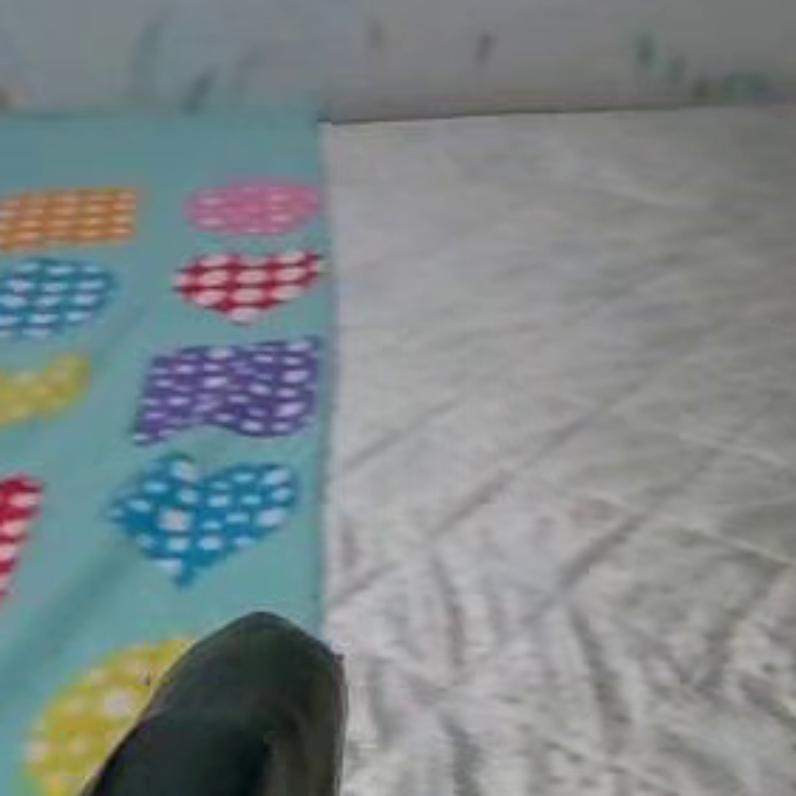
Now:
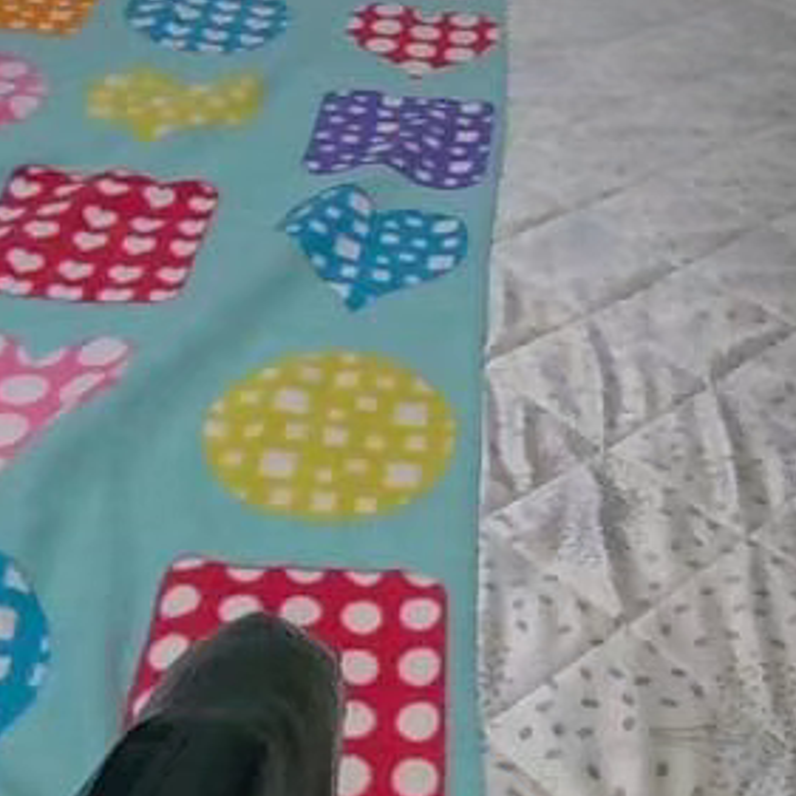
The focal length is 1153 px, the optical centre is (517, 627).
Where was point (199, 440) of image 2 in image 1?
[19, 767]
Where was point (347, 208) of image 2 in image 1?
[171, 478]
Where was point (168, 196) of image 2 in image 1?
out of view
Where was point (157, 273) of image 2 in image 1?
out of view
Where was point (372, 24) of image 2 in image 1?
[199, 277]
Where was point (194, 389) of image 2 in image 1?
[14, 709]
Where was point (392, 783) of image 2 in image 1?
out of view
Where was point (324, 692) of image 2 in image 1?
on the gripper
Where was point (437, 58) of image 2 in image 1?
[264, 300]
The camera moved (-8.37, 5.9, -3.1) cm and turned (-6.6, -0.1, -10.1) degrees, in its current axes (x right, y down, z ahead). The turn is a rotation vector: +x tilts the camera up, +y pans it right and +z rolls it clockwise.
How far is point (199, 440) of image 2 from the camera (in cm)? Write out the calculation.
Same point in image 1: (19, 767)
Lens distortion: small
Without the rotation = (19, 767) rotated by (6.6, 0.1, 10.1) degrees = (18, 545)
Parallax in x = 18 - 199 = -181 px
Pixels from centre = 18 - 517 = -499 px
Depth = (focal length × move right - pixels from centre × move ahead) / parallax = (1153 × (-8.37) - (-499) × (-3.1)) / (-181) = (-9650.61 - 1546.9) / (-181) = -11197.51 / (-181) = 61.9 cm
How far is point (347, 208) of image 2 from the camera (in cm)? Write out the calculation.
Same point in image 1: (171, 478)
Lens distortion: small
Without the rotation = (171, 478) rotated by (6.6, 0.1, 10.1) degrees = (209, 281)
Parallax in x = 209 - 347 = -138 px
Pixels from centre = 209 - 517 = -308 px
Depth = (focal length × move right - pixels from centre × move ahead) / parallax = (1153 × (-8.37) - (-308) × (-3.1)) / (-138) = (-9650.61 - 954.8) / (-138) = -10605.41 / (-138) = 76.9 cm
